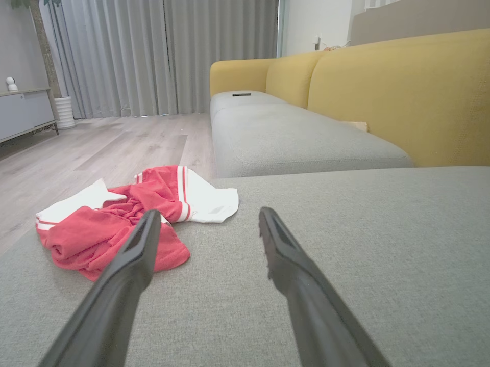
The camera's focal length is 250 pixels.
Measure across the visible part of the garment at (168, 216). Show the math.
Real size ≈ 26.4 cm
Opposite edges: (43, 245), (237, 201)
Size in the image = sqrt((237 - 43)^2 + (245 - 201)^2) = 199 px
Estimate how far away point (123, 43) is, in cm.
343.8
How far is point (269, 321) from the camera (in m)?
0.22
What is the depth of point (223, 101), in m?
1.95
